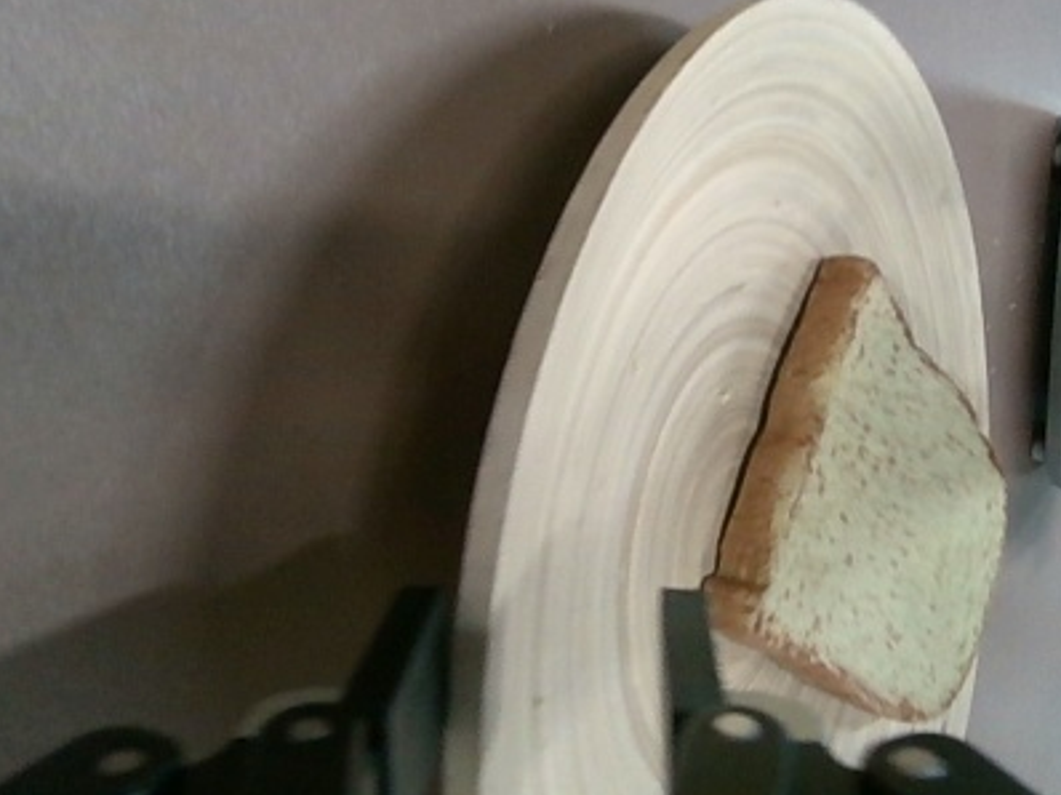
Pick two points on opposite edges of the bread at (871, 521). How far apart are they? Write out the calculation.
Actual size ≈ 10.7 cm
Edges: (817, 687), (926, 358)
Size in the image = √((926 - 817)² + (687 - 358)²) = 347 px
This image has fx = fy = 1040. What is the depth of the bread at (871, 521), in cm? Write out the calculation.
Depth = focal length · actual size / size in the image = 1040 · 10.7 / 347 = 32.1 cm
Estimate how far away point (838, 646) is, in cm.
28.7
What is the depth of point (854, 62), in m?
0.28
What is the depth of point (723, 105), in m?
0.23
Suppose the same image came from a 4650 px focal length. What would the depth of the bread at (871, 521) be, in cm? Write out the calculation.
Depth = focal length · actual size / size in the image = 4650 · 10.7 / 347 = 143.4 cm
